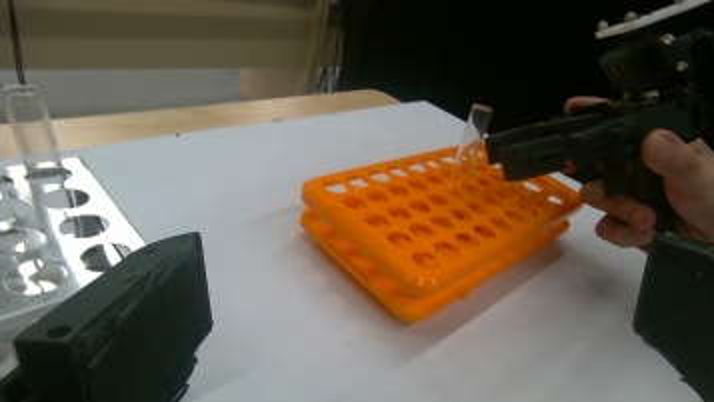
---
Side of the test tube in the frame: left.
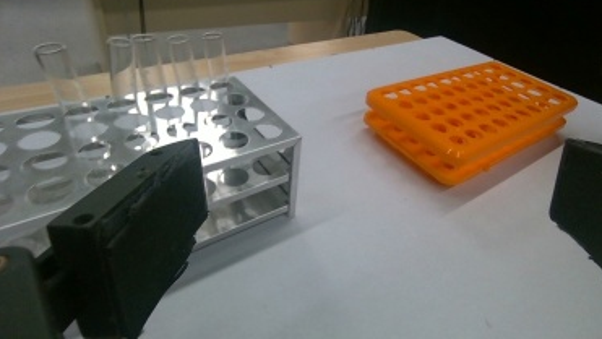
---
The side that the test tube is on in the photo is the left.
